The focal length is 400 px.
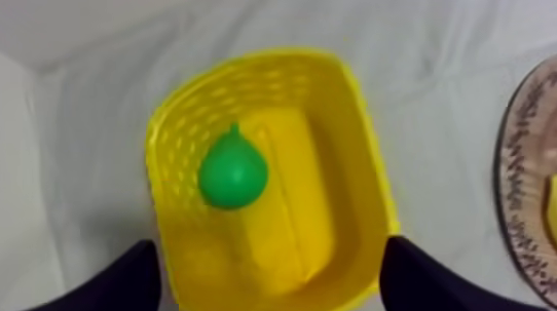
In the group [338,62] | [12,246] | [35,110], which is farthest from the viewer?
[35,110]

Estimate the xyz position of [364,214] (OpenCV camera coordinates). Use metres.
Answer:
(0.080, 0.054, 0.364)

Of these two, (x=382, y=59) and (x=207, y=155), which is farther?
(x=382, y=59)

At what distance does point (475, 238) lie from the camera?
38.4cm

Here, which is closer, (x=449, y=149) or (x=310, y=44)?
(x=449, y=149)

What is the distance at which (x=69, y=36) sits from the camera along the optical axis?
48.0 cm

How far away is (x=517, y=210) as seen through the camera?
1.221 ft

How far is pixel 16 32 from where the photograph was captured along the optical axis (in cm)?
43.0

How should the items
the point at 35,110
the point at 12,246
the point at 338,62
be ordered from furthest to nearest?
the point at 35,110, the point at 12,246, the point at 338,62

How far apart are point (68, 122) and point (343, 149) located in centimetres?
37.3

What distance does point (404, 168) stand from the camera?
41.4 cm

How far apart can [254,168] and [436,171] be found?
195 millimetres

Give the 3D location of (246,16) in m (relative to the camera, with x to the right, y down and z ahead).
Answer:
(-0.040, -0.178, 0.486)

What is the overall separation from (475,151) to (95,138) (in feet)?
1.535

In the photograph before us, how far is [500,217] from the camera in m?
0.383

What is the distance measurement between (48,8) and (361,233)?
1.505ft

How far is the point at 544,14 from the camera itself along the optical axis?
41.6 centimetres

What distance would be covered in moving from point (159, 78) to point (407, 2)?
32.7cm

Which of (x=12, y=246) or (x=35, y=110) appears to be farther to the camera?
(x=35, y=110)

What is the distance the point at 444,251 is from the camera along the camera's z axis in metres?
0.388

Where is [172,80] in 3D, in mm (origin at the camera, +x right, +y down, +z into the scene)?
(-133, -95, 483)

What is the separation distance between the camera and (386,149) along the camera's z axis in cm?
42.2

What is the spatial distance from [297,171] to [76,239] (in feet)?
0.979
